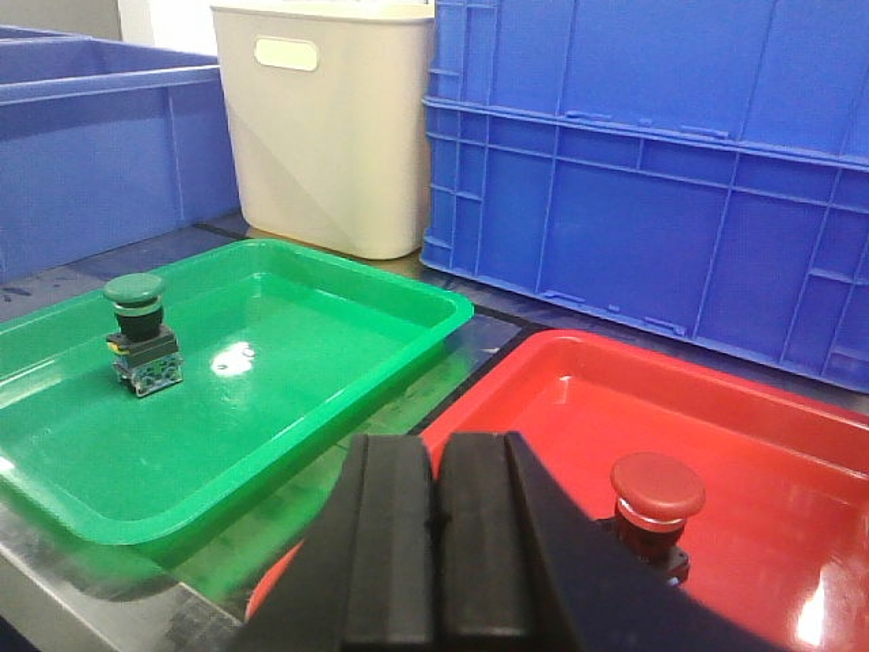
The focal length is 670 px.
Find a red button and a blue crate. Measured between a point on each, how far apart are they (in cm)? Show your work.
Red button: pixel (661, 492), depth: about 27.1 cm
Blue crate: pixel (725, 247), depth: about 50.5 cm
Offset across the image: about 17.4 cm
Depth offset = 50.5 - 27.1 = 23.4 cm
Total distance = sqrt(offset across the image^2 + depth offset^2) = sqrt(17.4^2 + 23.4^2) = 29.2 cm
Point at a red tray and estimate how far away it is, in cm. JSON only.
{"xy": [777, 544], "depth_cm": 35.1}
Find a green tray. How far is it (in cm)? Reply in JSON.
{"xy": [125, 467], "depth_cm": 38.6}
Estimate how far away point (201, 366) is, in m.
0.490
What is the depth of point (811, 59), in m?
0.439
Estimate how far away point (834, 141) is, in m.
0.446
